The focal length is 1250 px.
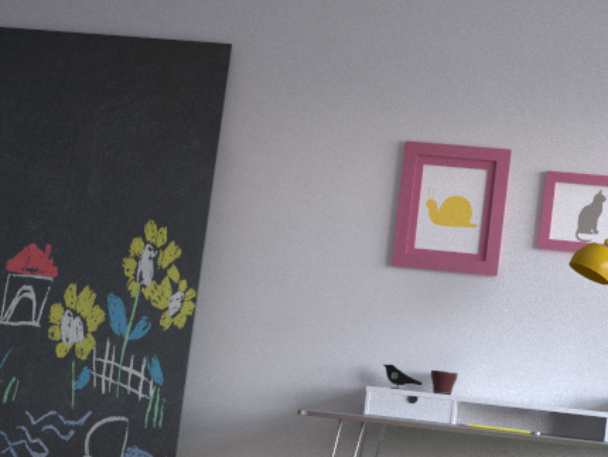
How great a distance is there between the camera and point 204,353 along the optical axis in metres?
4.53

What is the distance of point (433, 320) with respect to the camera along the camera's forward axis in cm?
439

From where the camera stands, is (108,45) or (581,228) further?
(108,45)

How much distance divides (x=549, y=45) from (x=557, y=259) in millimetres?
743

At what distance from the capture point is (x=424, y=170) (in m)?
4.47

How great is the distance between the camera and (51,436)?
441cm

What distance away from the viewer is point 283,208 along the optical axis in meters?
4.55

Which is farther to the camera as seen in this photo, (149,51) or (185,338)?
(149,51)

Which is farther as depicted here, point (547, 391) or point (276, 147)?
point (276, 147)

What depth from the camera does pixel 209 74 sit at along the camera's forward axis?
4629mm

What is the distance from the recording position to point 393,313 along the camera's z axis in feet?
14.5

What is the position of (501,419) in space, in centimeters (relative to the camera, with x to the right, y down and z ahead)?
(68, 66, 428)

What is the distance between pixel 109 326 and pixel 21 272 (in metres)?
0.39

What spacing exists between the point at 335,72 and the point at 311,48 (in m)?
0.12

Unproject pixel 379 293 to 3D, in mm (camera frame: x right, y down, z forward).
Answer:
(268, 229, 4447)

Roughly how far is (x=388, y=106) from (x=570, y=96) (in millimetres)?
637

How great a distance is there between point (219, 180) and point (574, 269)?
135cm

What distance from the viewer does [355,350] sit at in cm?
443

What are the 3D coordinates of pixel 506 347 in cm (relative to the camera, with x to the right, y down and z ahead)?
(71, 41, 433)

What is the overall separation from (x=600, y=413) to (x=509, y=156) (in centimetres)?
96

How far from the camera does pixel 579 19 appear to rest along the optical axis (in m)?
4.46
